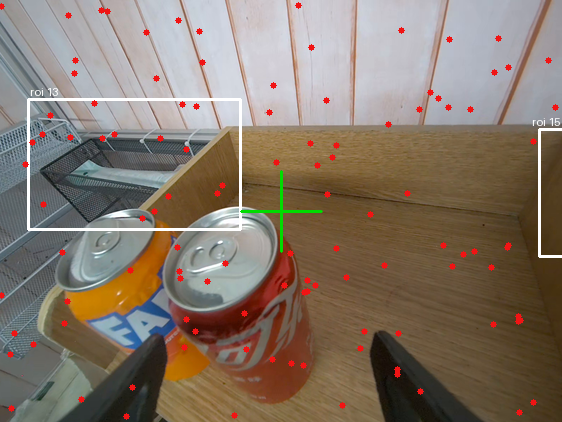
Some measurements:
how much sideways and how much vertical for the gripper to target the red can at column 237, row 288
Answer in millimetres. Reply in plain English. 11 millimetres left and 18 millimetres up.
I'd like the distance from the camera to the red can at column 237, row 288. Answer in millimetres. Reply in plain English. It's 96 millimetres away.
